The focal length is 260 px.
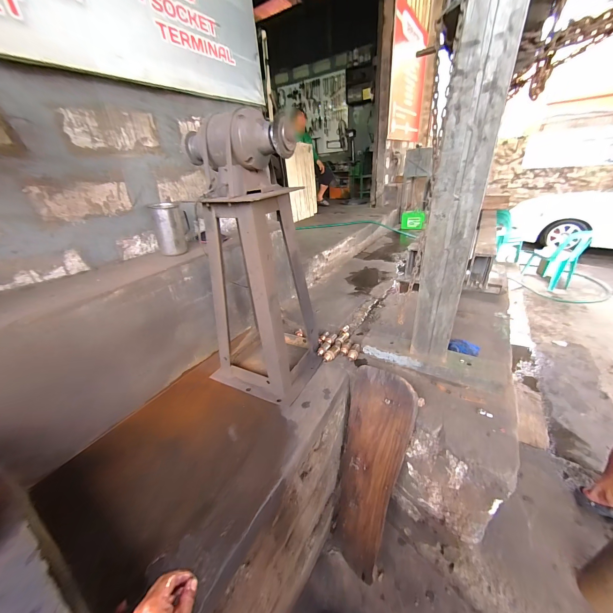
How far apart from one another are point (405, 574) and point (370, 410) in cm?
78.8

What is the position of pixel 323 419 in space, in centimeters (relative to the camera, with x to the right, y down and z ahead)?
(6.7, 44.1, 101.8)

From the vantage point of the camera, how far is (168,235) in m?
1.10

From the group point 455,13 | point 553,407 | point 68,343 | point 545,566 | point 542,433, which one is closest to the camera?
point 455,13

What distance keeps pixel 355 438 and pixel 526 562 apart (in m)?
0.85

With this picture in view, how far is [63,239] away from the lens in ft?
2.95

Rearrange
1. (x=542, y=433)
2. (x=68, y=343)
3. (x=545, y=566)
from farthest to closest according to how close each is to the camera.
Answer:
(x=542, y=433) → (x=545, y=566) → (x=68, y=343)

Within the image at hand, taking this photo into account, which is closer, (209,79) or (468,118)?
(468,118)

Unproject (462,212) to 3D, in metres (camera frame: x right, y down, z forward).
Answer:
(0.496, -0.300, 0.830)

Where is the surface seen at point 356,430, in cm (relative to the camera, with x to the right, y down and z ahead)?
(21.6, 53.3, 112.3)

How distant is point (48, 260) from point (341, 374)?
1157 mm

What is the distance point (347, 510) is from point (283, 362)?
757 mm

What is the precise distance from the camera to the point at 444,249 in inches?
35.59

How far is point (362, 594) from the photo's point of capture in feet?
3.61

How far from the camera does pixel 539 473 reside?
139.9 cm

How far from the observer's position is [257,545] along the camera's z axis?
2.581 ft

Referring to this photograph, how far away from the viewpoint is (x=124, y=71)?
913 millimetres

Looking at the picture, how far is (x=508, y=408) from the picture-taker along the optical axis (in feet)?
3.15

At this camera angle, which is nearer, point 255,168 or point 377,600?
point 255,168

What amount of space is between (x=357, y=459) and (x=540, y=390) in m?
1.66

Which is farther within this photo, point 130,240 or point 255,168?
point 130,240

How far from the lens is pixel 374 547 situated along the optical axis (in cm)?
105.9

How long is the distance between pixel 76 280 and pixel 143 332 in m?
0.28
